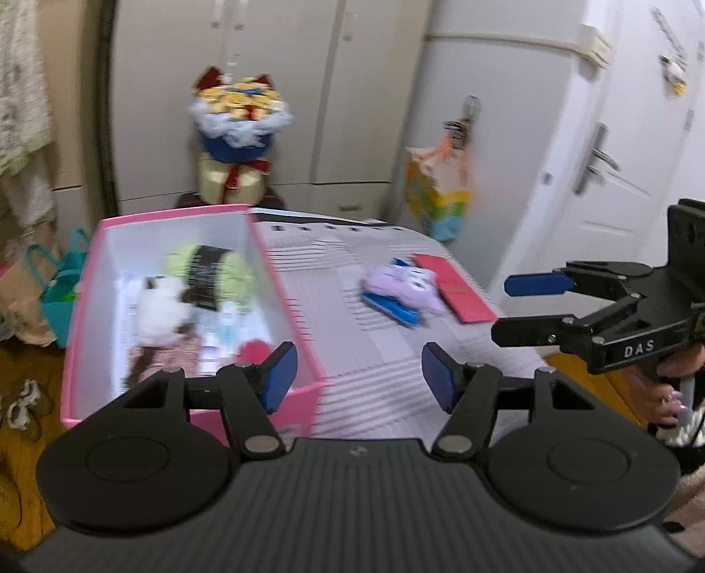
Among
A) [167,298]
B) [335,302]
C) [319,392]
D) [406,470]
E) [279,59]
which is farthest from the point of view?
[279,59]

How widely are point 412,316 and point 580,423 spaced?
0.40 m

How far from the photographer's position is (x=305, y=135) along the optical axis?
1.05m

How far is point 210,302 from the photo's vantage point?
371 mm

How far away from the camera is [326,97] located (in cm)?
99.1

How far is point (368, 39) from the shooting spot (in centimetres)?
90.9

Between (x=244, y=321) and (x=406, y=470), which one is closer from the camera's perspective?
(x=406, y=470)

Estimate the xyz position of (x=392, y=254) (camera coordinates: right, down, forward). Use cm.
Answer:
(6.8, -3.3, 60.2)

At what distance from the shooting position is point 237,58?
78.4 centimetres

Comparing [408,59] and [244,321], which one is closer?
[244,321]

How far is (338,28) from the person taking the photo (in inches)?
33.41

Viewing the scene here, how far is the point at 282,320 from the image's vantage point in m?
0.31

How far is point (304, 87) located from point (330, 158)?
0.29 m

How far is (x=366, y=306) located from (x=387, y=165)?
3.093 ft

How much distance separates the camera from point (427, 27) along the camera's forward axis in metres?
1.00

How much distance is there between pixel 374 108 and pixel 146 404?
120.2 cm

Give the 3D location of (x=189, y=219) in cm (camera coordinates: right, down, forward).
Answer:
(-21.5, -6.7, 38.4)

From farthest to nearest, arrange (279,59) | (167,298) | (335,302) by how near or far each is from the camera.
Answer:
(279,59) → (335,302) → (167,298)

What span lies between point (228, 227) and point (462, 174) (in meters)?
0.74

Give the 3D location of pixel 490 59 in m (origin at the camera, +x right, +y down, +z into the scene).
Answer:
(0.401, -0.632, 0.772)

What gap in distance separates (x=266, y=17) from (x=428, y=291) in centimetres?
91.5

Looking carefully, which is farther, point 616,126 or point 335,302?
point 616,126

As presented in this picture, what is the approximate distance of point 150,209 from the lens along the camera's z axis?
3.059 ft
